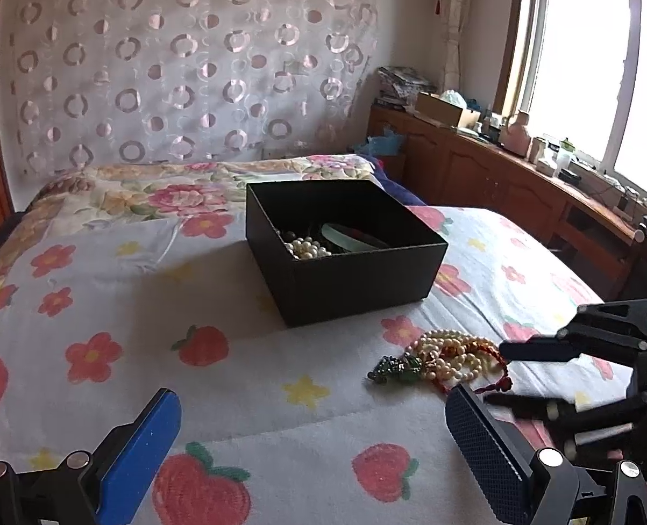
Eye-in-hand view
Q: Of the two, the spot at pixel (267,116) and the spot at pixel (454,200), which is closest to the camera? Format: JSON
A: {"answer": "spot at pixel (454,200)"}
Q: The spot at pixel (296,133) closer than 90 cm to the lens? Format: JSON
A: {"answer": false}
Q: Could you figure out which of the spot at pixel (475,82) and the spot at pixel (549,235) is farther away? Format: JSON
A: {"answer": "spot at pixel (475,82)"}
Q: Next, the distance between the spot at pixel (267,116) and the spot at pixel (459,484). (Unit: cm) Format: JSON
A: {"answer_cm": 211}
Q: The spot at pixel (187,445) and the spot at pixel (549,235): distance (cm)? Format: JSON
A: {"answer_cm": 147}
